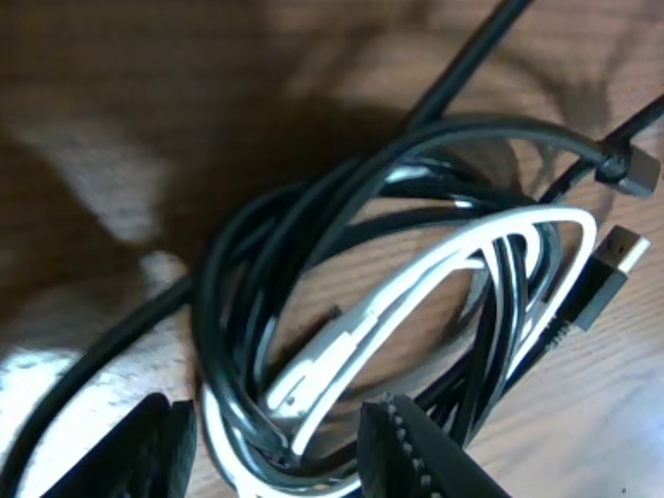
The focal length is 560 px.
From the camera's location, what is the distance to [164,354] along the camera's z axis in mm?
106

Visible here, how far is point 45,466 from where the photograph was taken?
0.101 meters

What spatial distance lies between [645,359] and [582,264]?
14.4 centimetres

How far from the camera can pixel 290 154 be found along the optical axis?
0.103m

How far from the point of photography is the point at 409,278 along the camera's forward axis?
12.2 centimetres

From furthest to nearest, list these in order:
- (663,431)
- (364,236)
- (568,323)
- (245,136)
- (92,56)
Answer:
(663,431) → (568,323) → (364,236) → (245,136) → (92,56)

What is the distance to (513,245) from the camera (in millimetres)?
136

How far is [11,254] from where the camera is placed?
80 mm

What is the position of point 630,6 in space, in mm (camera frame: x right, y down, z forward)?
(74, -61, 144)

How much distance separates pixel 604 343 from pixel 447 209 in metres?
0.144

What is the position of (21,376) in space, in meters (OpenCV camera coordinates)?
(-0.052, 0.022, 0.090)

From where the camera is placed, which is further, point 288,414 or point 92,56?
point 288,414

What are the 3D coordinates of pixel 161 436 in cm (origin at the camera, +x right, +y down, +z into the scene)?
(-2.7, 2.9, 8.6)

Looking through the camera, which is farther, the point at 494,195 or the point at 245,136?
the point at 494,195

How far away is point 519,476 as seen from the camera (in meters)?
0.250

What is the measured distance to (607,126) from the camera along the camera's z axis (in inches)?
6.46

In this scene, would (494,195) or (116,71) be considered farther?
(494,195)

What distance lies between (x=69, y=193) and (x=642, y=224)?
0.194 meters

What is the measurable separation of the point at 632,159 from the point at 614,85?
0.022 metres

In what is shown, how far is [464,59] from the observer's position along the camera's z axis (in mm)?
118

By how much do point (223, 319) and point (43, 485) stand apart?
47 millimetres

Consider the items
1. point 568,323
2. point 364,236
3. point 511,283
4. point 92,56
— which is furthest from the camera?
point 568,323
